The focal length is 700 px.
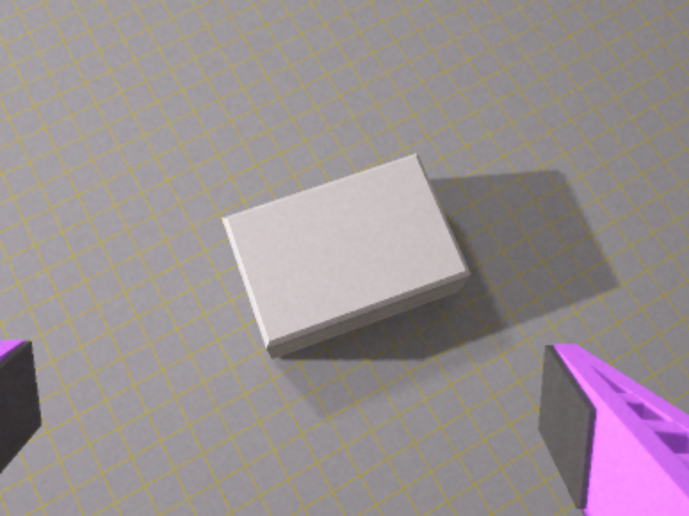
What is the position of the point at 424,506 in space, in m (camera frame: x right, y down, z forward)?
(0.021, 0.064, 0.183)

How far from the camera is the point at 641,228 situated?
0.675ft

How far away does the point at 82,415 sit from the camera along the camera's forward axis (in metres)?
0.187

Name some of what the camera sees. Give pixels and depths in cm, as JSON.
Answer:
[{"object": "block", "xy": [346, 255], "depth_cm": 18.0}]

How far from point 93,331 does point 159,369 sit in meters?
0.021

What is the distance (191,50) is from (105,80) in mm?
28

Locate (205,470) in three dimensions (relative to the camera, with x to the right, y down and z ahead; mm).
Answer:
(-36, 55, 184)

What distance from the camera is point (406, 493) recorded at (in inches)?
7.22

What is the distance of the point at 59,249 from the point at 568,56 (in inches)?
6.50

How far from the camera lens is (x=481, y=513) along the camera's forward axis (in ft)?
0.599

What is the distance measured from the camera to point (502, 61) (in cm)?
22.1

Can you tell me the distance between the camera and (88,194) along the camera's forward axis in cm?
20.5

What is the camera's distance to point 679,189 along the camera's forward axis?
21.0 cm

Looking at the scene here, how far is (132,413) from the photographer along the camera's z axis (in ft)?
0.615
